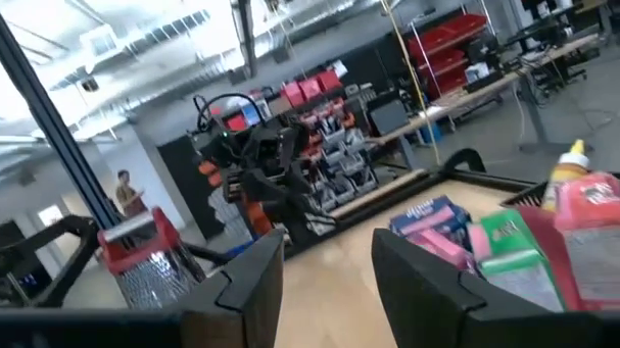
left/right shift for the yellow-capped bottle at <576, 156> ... Right 33.0 cm
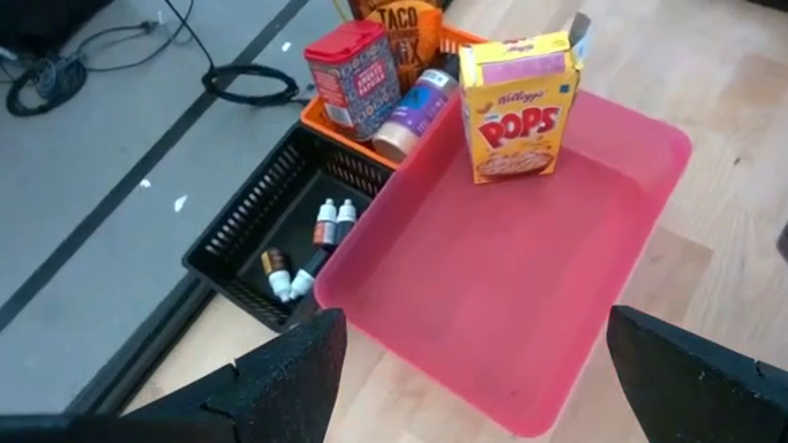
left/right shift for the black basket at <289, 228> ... Left 14.4 cm
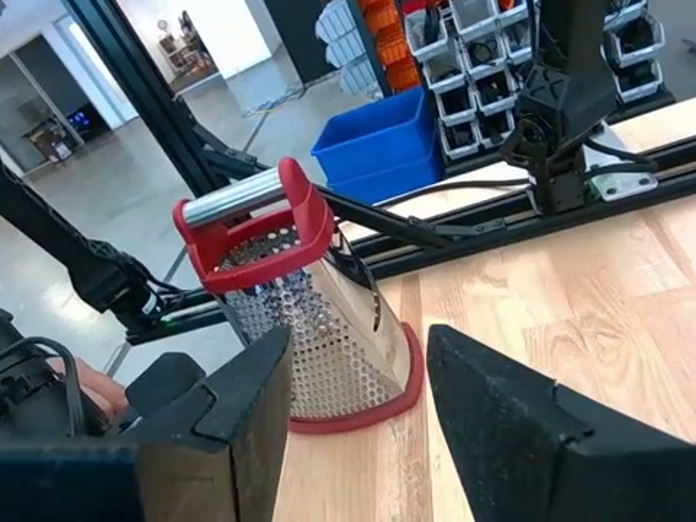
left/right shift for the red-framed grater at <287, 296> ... Left 3.1 cm
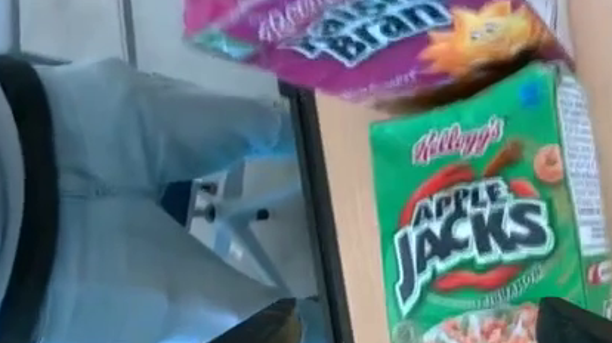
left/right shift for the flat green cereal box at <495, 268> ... Right 2.9 cm
